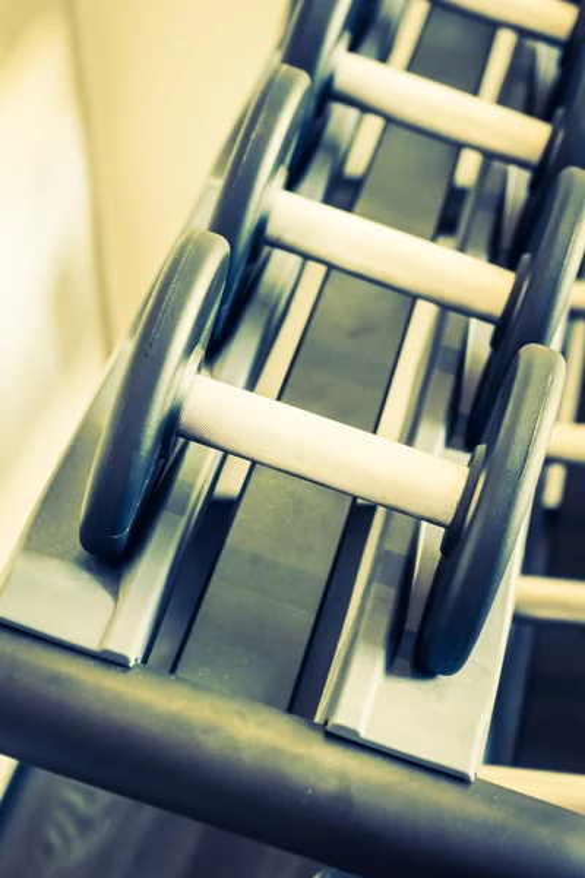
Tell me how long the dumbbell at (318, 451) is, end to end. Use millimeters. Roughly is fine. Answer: 207
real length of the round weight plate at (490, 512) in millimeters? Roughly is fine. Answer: 163
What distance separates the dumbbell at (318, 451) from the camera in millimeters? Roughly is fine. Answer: 680
